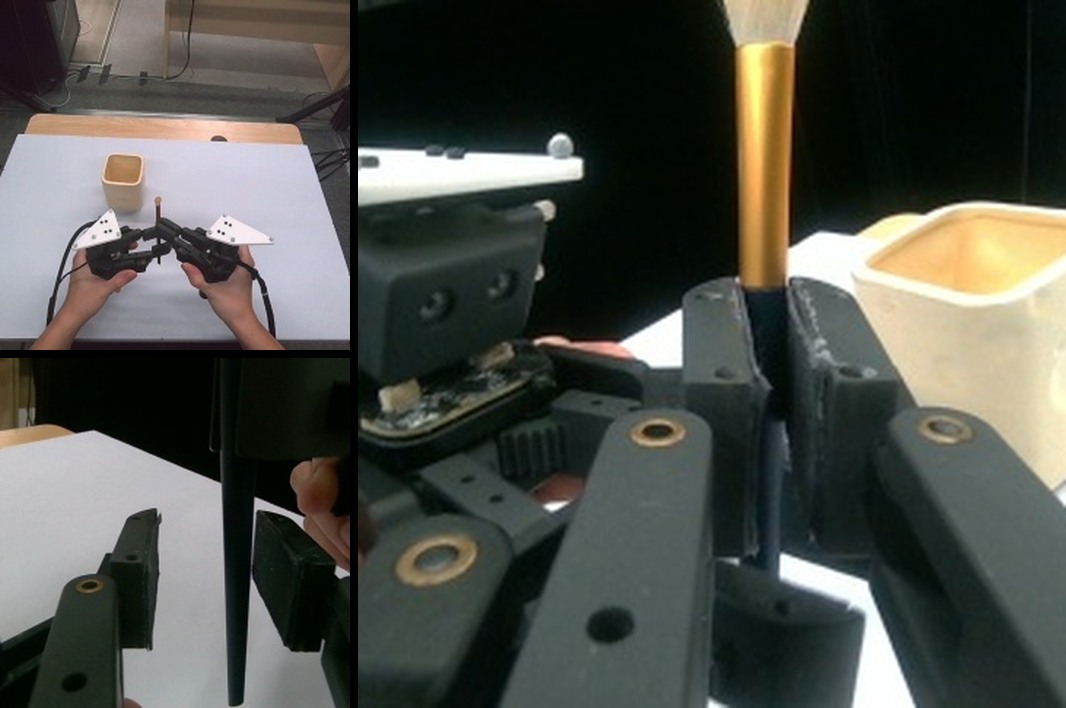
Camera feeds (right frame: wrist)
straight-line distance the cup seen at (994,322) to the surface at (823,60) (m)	1.206
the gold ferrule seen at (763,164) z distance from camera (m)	0.090
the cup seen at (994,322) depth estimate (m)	0.223
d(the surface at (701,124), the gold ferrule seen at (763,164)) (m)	1.119
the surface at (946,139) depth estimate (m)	1.349
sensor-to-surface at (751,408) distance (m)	0.079
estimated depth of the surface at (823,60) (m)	1.275
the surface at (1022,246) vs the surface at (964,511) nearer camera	surface at (964,511)
